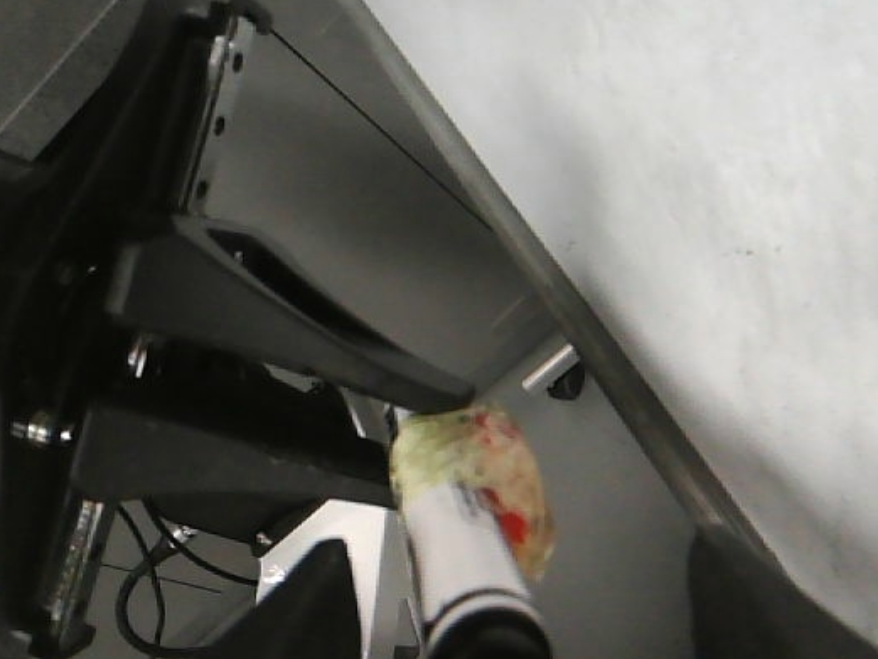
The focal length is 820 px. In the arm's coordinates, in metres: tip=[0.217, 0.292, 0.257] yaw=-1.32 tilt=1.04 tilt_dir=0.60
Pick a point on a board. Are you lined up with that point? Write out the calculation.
Board: at (821, 199)
Going straight down, the gripper lands at: (528, 592)
Offset right in the image ≈ 0.049 m
Offset up in the image ≈ 0.092 m
Image right, in the arm's axes = (cos(yaw), sin(yaw)) = (cos(-1.32), sin(-1.32)) = (0.248, -0.969)
Image up, in the arm's axes = (-sin(yaw), cos(yaw)) = (0.969, 0.248)
Move = offset right × image right + offset up × image up = 0.049 × (0.248, -0.969) + 0.092 × (0.969, 0.248) = (0.101, -0.025) m
New position = tip + move = (0.217, 0.292) + (0.101, -0.025) = (0.318, 0.267) m
Distance to move = √(0.101² + (-0.025)²) = 0.104 m
Lined up (within 0.02 m)? 0.104 ≥ 0.02, so no
